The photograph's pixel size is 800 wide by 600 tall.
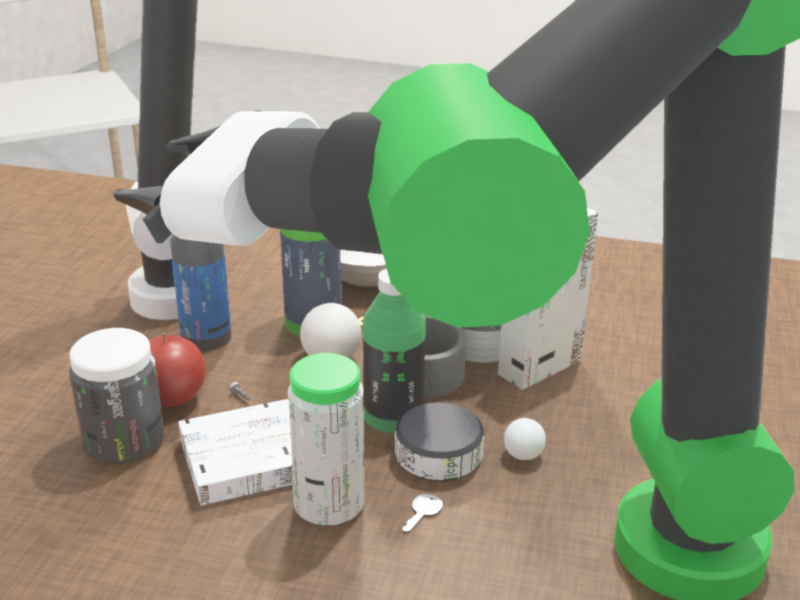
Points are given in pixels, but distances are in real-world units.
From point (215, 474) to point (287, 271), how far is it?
29.1 centimetres

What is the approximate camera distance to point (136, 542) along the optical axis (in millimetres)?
909

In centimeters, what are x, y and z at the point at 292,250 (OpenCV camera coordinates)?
(-11.8, -5.4, 114.8)

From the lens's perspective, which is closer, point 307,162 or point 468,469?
point 307,162

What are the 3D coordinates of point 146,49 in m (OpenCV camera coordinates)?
(-0.266, -0.263, 1.097)

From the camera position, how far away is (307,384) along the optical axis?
2.824ft

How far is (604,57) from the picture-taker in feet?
1.74

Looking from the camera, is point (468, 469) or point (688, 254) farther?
point (468, 469)

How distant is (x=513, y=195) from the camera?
0.47 metres

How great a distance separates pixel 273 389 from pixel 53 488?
0.25m

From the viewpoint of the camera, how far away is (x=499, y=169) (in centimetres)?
46.0

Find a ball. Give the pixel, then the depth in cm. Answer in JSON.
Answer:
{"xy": [524, 439], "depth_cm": 98.8}

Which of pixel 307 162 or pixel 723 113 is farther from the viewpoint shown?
pixel 723 113

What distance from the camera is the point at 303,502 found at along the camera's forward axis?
918 millimetres

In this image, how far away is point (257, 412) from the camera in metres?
1.03

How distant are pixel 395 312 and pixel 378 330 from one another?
0.02 metres

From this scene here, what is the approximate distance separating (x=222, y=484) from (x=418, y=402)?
214mm

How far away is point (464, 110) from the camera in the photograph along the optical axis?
1.582 ft
